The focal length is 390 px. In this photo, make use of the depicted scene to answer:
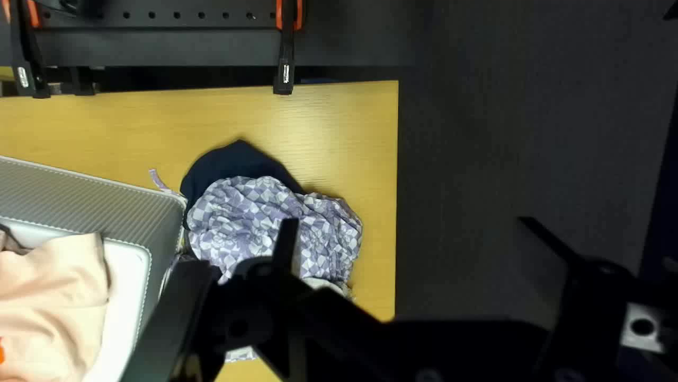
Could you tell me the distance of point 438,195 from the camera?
55.59 inches

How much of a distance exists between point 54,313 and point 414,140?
1.131 meters

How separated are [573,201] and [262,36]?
1.464 meters

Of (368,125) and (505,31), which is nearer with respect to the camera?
(368,125)

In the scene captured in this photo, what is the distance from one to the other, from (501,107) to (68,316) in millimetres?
1333

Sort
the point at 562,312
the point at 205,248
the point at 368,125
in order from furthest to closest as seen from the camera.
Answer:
the point at 368,125, the point at 205,248, the point at 562,312

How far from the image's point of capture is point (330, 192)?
0.595 meters

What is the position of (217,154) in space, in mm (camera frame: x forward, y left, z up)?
(543, 170, 53)

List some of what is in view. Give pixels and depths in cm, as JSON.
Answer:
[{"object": "shirt", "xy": [53, 302], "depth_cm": 40.0}]

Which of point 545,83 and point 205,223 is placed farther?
point 545,83

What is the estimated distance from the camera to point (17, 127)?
51.1 cm

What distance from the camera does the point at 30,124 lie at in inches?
20.18

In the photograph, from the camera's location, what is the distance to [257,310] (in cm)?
11.1

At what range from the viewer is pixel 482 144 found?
137.5 cm

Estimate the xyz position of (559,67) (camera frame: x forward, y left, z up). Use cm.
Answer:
(134.1, -75.9, 43.1)

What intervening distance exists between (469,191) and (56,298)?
128.4 cm

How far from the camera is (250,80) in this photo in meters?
0.544

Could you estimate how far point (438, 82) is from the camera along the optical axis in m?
1.295
